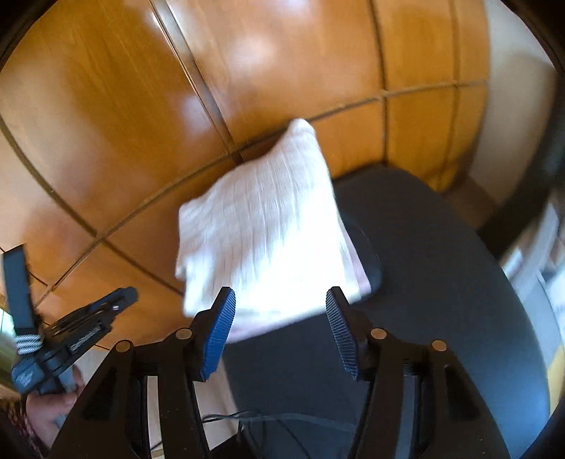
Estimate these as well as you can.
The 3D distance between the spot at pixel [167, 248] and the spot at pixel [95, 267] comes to 28.8 cm.
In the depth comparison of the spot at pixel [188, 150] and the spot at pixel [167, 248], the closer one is the spot at pixel [188, 150].
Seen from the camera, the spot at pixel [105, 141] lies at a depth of 33.7 cm.
